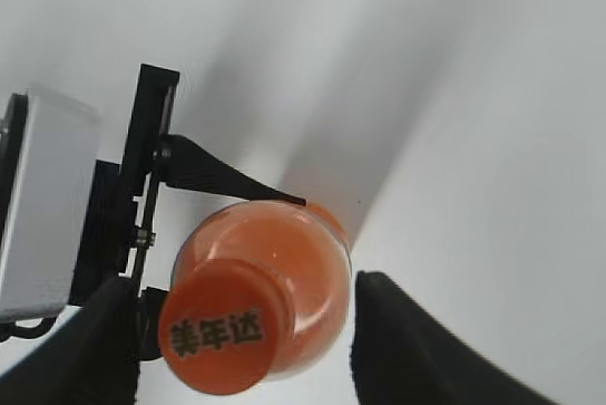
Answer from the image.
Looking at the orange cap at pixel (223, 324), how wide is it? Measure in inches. About 1.1 inches.
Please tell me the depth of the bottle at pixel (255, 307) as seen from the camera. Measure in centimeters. About 12.3 centimeters.
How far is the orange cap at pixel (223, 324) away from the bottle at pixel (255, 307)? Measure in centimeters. About 0.8 centimeters.
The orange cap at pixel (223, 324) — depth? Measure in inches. About 4.8 inches.
